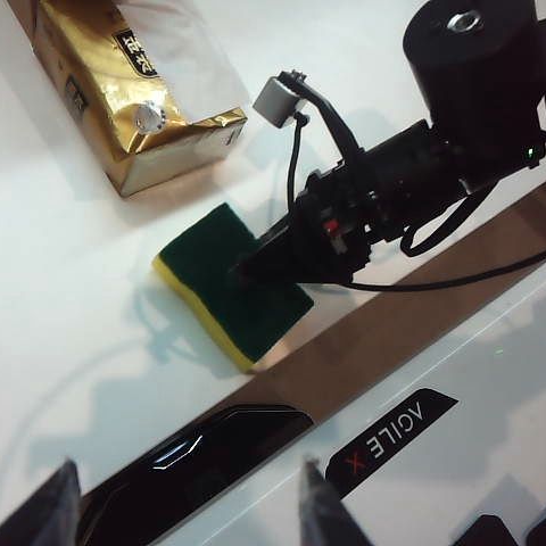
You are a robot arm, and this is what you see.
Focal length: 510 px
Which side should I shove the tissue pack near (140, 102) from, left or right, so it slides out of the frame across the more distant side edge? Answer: left
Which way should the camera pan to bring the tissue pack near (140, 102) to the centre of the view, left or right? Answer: left
